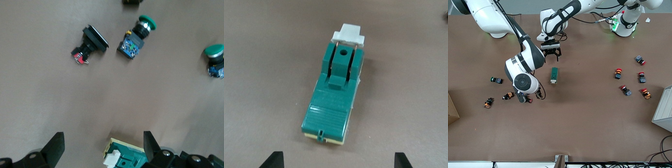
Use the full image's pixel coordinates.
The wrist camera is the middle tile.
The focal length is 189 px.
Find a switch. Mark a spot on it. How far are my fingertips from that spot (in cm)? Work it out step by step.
Where the fingertips would meet: pixel (339, 163), depth ≈ 16.4 cm
Switch: pixel (334, 104), depth ≈ 19.8 cm
Ahead = object depth - fingertip depth = 19.8 - 16.4 = 3.4 cm
Right of the fingertips ≈ -0.6 cm
Down from the fingertips ≈ -4.8 cm
Straight-line distance = √(ahead² + right² + down²) = √(3.4² + (-0.6)² + (-4.8)²) = 5.9 cm
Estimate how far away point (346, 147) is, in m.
0.206
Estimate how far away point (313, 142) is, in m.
0.206
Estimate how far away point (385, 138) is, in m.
0.214
